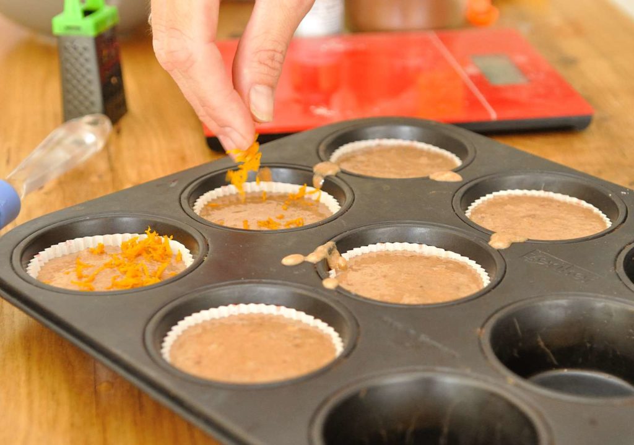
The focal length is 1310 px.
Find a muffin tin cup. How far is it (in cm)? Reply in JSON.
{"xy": [252, 303], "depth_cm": 48.1}
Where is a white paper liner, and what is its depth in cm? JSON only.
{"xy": [247, 311], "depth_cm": 48.1}
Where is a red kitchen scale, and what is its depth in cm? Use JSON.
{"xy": [420, 82], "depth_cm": 68.6}
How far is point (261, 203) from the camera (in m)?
0.573
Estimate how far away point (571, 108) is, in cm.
64.7
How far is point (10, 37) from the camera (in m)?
0.819
